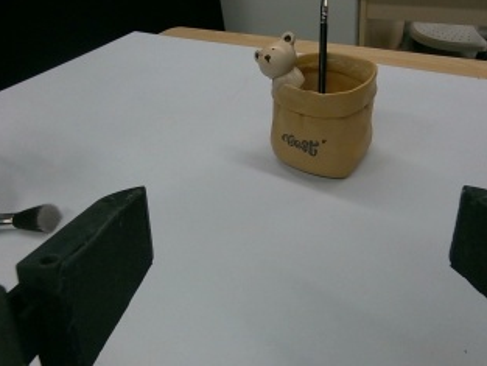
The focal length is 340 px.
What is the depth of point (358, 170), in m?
0.279
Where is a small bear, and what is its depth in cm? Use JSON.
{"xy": [276, 58], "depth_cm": 23.1}
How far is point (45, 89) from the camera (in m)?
0.501
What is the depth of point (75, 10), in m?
1.228
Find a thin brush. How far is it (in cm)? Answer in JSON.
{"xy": [322, 39], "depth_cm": 26.8}
